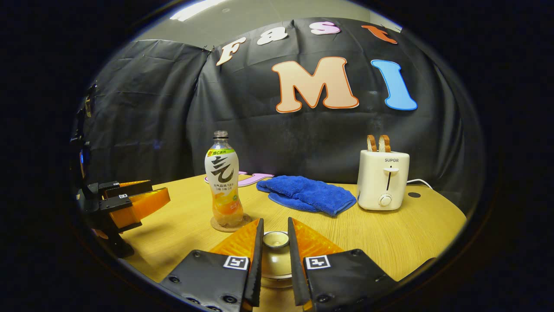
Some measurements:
Question: For this image, determine the depth of pixel 356,64. In cm, please.
Answer: 43.4

Question: Find the depth of pixel 273,258. In cm, please.
Answer: 9.2

Question: Estimate the depth separation of the toaster at 383,180 relative to the teacup at 275,264. In cm, please.
Answer: 18.8

Question: is the blue towel at 307,193 further away than 76 cm from cam
(Y/N)
Answer: N

